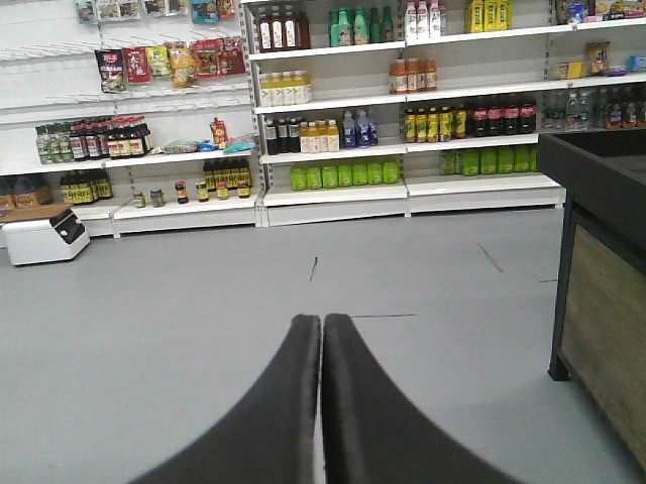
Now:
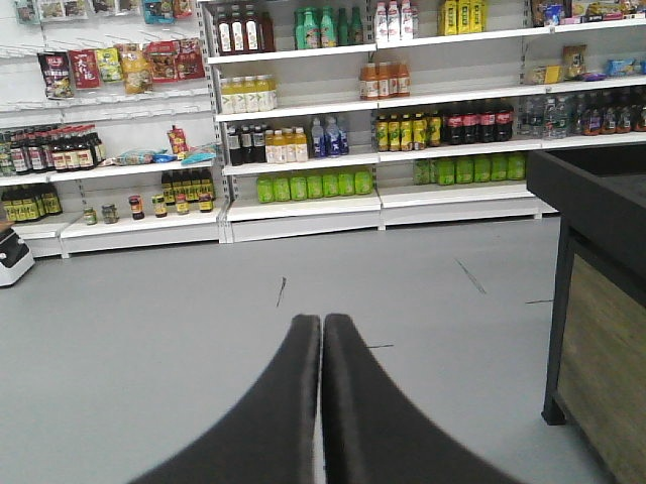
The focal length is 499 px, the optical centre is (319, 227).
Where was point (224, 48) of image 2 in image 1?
[264, 46]
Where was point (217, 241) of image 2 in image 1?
[254, 225]
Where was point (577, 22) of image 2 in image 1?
[600, 20]
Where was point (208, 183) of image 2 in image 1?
[246, 171]
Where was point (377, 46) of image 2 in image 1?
[406, 43]
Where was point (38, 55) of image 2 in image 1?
[96, 52]
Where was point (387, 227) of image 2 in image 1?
[412, 214]
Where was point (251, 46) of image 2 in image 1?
[289, 44]
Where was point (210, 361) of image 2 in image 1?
[252, 324]
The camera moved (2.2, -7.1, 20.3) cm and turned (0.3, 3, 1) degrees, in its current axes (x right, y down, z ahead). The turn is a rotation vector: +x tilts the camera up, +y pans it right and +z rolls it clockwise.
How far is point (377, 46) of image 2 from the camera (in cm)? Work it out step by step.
Same point in image 1: (406, 43)
Lens distortion: small
With the camera's turn undone = (406, 43) rotated by (-0.3, -3, -1) degrees = (376, 46)
Parallax in x = 376 − 377 = -1 px, too small to triangulate
Depth by eye ≈ 261.0 cm
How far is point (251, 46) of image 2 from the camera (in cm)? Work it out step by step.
Same point in image 1: (289, 44)
Lens distortion: small
With the camera's turn undone = (289, 44) rotated by (-0.3, -3, -1) degrees = (260, 47)
Parallax in x = 260 − 251 = 9 px, too small to triangulate
Depth by eye ≈ 261.9 cm
